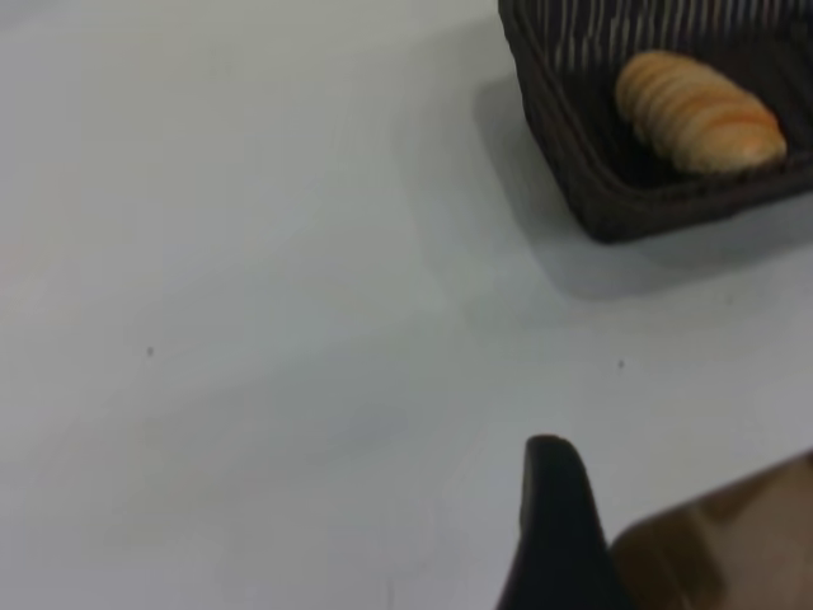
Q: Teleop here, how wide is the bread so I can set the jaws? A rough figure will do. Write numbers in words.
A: six centimetres
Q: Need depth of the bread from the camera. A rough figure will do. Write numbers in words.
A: forty-seven centimetres
